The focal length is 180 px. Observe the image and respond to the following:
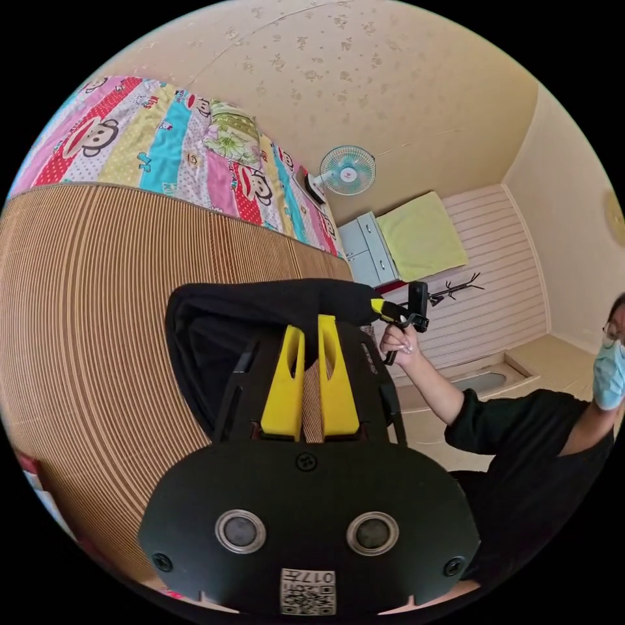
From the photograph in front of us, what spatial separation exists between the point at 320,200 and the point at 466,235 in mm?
2366

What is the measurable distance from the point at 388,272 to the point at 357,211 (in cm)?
93.6

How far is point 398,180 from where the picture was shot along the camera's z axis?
1657mm

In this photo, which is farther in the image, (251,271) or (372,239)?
(372,239)

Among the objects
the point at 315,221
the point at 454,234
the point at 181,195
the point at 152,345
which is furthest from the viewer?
the point at 454,234

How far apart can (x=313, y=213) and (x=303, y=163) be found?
1.963ft

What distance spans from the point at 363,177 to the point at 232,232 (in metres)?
1.16

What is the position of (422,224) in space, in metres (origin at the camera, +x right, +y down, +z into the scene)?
(1.452, -1.267, 2.056)

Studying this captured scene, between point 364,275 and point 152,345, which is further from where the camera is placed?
point 364,275

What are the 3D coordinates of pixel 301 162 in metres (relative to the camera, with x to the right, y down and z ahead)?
(-0.125, -1.278, 1.180)

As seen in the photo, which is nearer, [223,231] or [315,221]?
[223,231]

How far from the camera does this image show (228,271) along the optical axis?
0.46m

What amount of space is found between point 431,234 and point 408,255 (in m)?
0.46

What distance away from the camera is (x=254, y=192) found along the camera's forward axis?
64.4cm

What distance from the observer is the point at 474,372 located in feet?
6.94

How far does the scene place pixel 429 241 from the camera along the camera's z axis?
6.752ft

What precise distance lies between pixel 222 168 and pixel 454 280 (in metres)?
2.93

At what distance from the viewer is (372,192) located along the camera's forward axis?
6.022ft

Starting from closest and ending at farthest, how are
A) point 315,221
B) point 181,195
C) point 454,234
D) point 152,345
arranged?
point 152,345 → point 181,195 → point 315,221 → point 454,234

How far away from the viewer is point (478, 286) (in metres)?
2.04

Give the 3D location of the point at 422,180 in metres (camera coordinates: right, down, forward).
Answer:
(1.333, -1.727, 1.680)

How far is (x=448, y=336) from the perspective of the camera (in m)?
2.36

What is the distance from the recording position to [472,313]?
2126 millimetres
